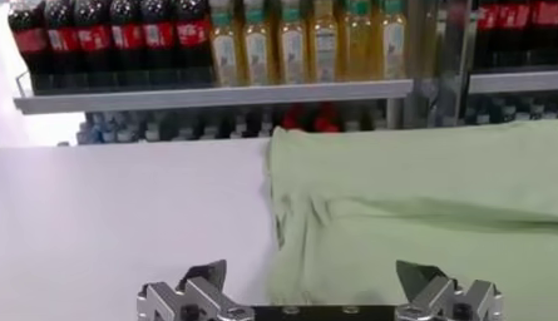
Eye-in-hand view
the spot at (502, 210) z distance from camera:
30.4 centimetres
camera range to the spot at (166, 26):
87.9 centimetres
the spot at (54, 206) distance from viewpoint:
35.6 centimetres
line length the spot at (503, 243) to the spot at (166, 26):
79.3 centimetres
